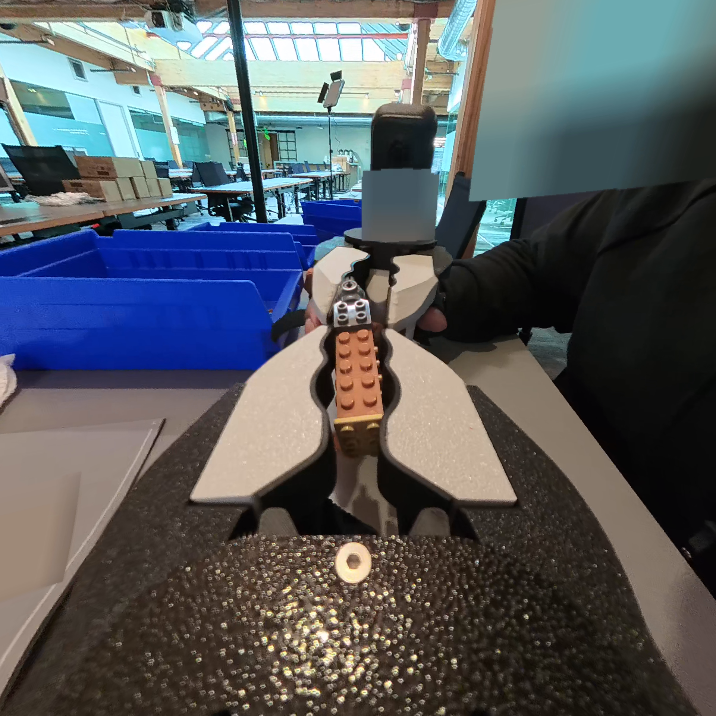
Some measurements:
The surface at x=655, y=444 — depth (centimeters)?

21.3 centimeters.

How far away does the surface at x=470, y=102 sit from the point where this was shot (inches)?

51.4 inches.

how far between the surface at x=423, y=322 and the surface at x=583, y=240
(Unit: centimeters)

24.1 centimeters.

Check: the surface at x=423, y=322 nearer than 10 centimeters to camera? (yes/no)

No.

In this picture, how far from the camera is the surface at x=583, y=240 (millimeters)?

327 millimeters.

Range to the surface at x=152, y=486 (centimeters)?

6.4 centimeters.

